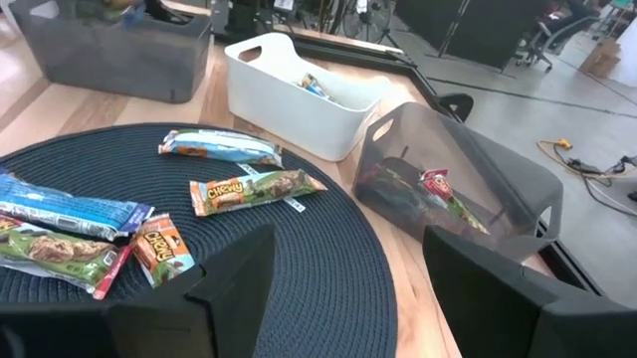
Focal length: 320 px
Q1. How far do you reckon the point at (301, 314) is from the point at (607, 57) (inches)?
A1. about 228.5 inches

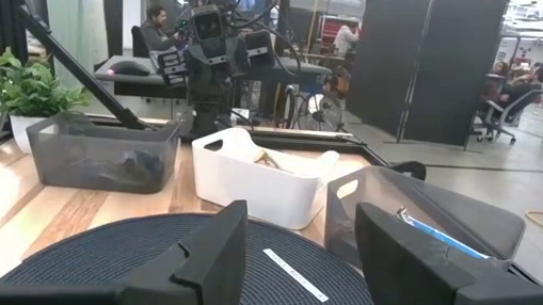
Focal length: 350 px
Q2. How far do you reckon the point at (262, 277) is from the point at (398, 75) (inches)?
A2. about 154.4 inches

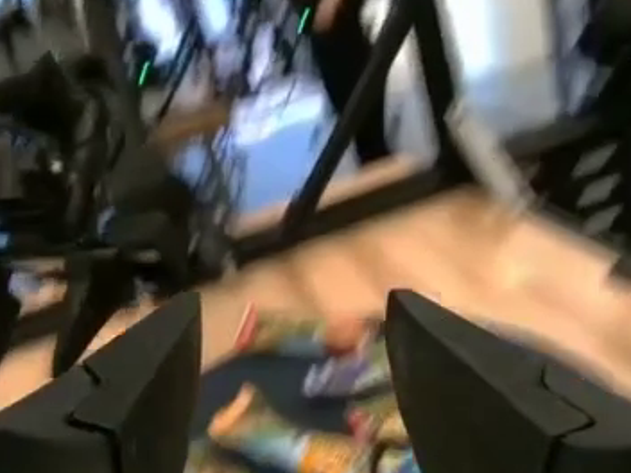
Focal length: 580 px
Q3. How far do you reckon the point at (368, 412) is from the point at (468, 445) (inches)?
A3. about 13.2 inches

